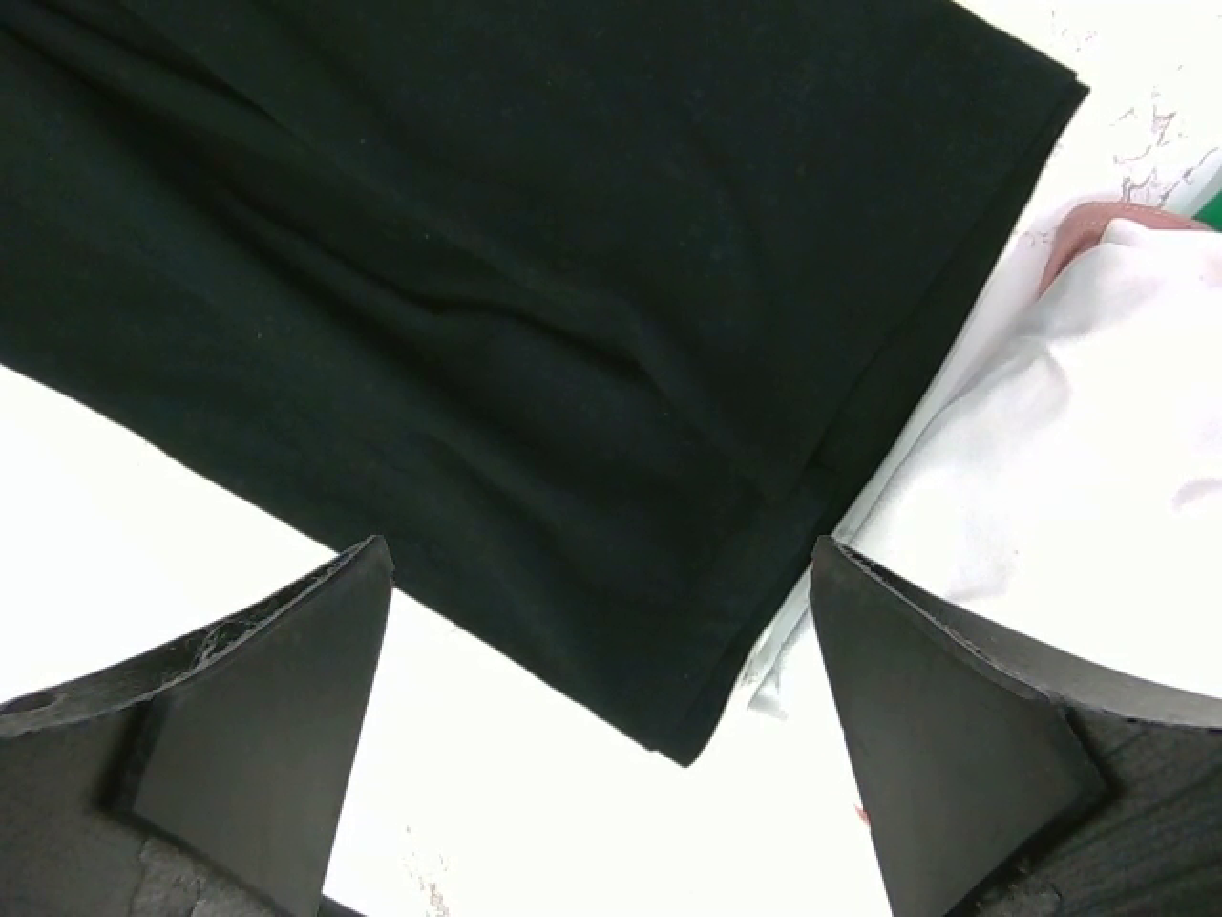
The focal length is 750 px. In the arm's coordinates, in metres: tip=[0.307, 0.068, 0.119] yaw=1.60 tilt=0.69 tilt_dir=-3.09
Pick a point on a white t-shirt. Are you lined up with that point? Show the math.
White t-shirt: at (1070, 440)
Where the gripper would land, going straight down: (605, 470)
Gap right in the picture ≈ 0.121 m
Gap up in the picture ≈ 0.017 m
Picture right, in the arm's axes = (cos(yaw), sin(yaw)) = (cos(1.60), sin(1.60)) = (-0.029, 1.000)
Picture up, in the arm's axes = (-sin(yaw), cos(yaw)) = (-1.000, -0.029)
Move = gap right × picture right + gap up × picture up = 0.121 × (-0.029, 1.000) + 0.017 × (-1.000, -0.029) = (-0.021, 0.121) m
Goal = tip + move = (0.307, 0.068) + (-0.021, 0.121) = (0.286, 0.189) m
Distance to move = √((-0.021)² + 0.121²) = 0.123 m
Lined up (within 0.02 m)? 0.123 ≥ 0.02, so no
